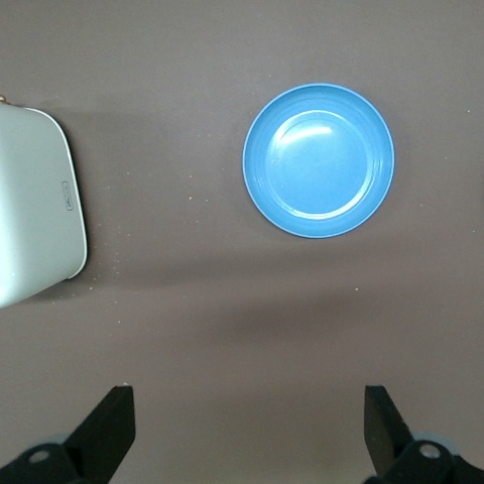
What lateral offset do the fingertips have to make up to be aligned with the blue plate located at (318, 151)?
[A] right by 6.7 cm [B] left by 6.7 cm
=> A
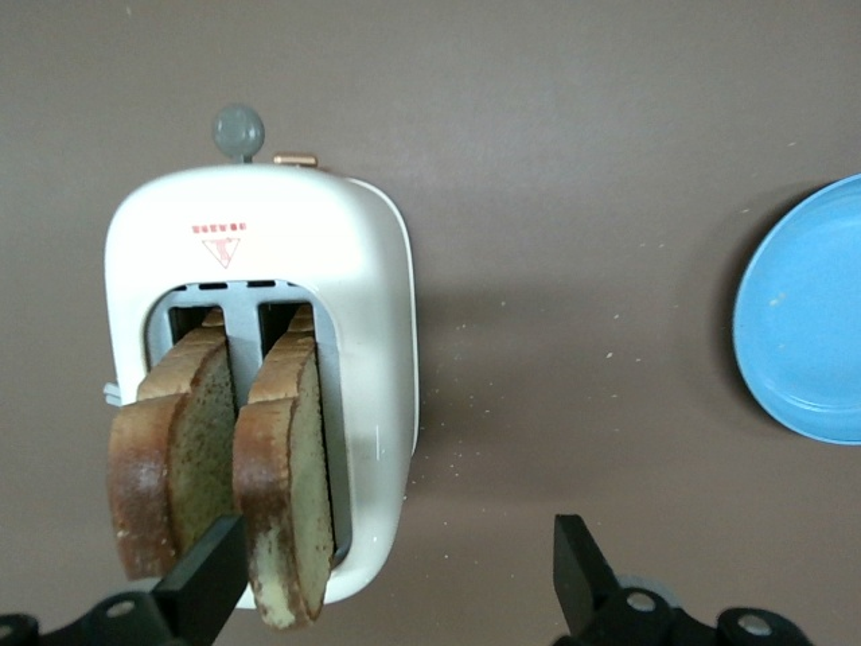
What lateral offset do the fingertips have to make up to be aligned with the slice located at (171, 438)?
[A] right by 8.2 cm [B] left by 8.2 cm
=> B
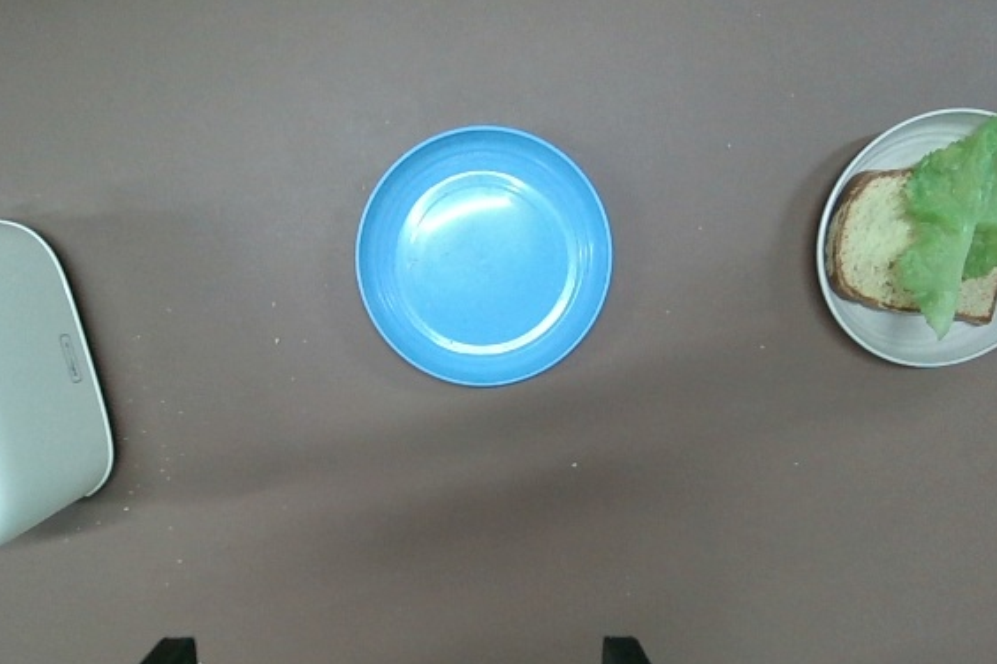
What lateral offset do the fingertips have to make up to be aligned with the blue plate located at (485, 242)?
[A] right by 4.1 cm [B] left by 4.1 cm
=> A
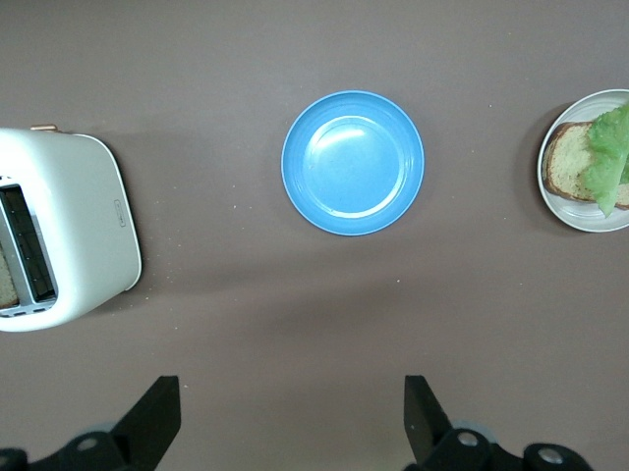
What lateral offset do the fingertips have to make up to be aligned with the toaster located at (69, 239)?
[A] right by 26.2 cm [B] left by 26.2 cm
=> B
